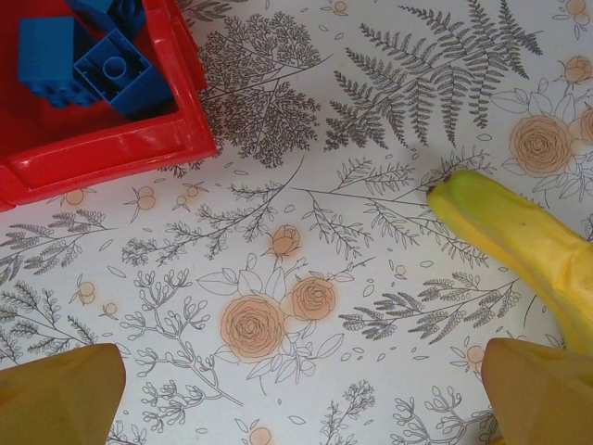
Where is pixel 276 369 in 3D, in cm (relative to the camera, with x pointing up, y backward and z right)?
(-8.9, -21.9, -1.4)

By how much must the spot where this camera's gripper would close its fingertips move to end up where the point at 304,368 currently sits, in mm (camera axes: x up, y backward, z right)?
(-53, -126, 2)

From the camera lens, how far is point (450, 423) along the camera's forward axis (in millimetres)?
214

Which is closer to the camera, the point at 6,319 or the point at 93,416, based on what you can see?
the point at 93,416

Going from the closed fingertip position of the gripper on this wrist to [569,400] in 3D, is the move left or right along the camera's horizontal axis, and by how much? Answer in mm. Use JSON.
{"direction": "right", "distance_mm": 48}

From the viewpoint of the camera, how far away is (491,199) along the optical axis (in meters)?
0.173

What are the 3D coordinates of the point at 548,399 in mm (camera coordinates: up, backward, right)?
(-35, -71, 49)

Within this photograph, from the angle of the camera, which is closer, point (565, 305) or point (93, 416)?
point (93, 416)

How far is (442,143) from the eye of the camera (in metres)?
0.232

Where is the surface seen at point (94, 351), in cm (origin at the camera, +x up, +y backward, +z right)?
(-3.0, -8.4, -4.8)

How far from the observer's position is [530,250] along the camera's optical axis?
0.552ft

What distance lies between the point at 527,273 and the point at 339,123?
0.141m

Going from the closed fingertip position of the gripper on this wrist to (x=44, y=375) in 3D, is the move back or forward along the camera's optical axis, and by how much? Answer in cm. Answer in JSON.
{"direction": "back", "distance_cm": 2.0}

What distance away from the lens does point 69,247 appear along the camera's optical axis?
0.230 m

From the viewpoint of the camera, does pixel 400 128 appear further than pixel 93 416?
Yes

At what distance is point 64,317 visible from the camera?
22.5cm

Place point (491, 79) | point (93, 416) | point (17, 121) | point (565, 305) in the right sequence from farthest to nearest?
1. point (491, 79)
2. point (17, 121)
3. point (565, 305)
4. point (93, 416)

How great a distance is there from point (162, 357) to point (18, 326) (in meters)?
0.094

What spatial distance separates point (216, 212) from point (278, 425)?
135mm

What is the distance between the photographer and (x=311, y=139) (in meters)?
0.234

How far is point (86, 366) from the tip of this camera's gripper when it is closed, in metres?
0.050

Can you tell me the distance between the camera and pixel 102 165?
19.8cm

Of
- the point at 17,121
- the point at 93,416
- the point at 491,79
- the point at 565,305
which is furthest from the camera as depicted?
the point at 491,79

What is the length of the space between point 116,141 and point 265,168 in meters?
0.087

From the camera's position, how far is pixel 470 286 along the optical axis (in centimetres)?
22.2

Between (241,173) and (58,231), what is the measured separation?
12.4 centimetres

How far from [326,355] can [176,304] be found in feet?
0.321
